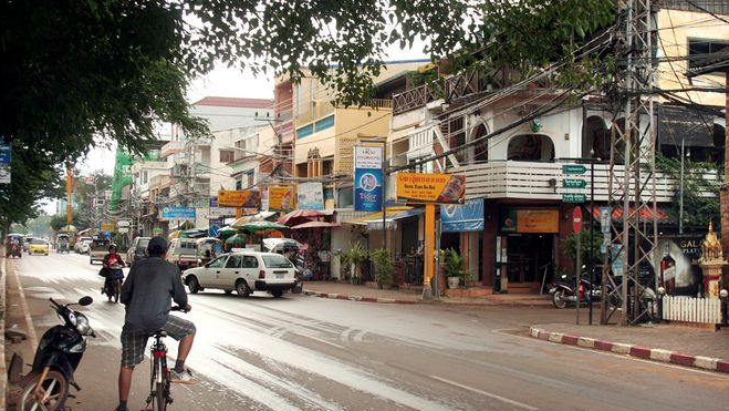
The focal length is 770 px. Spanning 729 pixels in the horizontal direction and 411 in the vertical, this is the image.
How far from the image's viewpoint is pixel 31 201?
977 inches

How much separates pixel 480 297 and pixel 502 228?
115 inches

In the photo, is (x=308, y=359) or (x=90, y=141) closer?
(x=308, y=359)

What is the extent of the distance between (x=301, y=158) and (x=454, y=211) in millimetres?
18698

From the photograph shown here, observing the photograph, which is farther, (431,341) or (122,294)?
(431,341)

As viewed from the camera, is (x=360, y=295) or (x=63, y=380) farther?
(x=360, y=295)

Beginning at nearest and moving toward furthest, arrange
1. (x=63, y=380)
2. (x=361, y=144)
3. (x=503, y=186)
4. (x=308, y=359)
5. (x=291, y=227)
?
(x=63, y=380) → (x=308, y=359) → (x=503, y=186) → (x=361, y=144) → (x=291, y=227)

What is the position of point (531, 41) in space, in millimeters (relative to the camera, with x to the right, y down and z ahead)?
(2153, -2110, 9853)

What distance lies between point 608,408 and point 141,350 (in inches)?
207

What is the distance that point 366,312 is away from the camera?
22.2 meters

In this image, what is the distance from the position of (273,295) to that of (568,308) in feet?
34.7

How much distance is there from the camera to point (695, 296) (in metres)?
20.3

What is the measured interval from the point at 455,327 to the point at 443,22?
35.1 ft

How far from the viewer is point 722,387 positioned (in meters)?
11.0

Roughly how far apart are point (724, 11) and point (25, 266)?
43.3 metres

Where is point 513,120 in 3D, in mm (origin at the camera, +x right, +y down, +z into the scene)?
(5922, -3377, 30321)

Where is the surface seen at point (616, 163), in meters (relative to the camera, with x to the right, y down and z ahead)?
(9.72, -1.62, 29.44)

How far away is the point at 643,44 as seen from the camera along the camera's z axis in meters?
17.8

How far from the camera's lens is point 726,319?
17929 millimetres

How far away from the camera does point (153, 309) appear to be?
7.55 metres

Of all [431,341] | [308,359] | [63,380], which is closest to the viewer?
[63,380]

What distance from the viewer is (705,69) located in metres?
19.6

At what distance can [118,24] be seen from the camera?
29.0 feet
